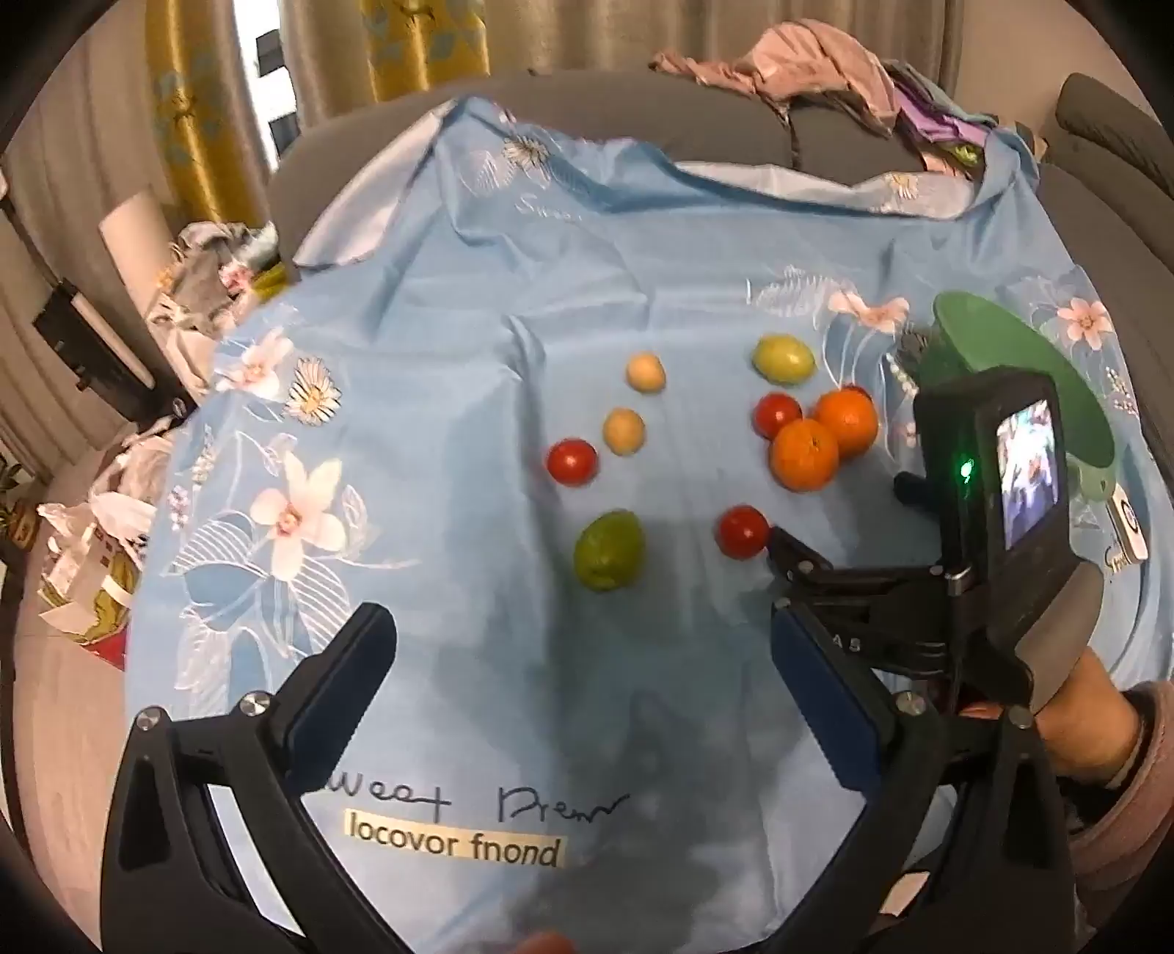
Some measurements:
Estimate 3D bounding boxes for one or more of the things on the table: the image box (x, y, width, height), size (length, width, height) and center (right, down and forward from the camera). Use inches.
green fruit: [574, 510, 72, 82], [1.6, 1.2, 1.0], [0.5, 1.5, 8.5] in
red cherry tomato: [546, 438, 52, 49], [1.0, 0.8, 0.8], [-0.3, -0.2, 10.0] in
small yellow fruit: [602, 408, 44, 48], [0.9, 0.8, 0.8], [0.9, -0.9, 10.5] in

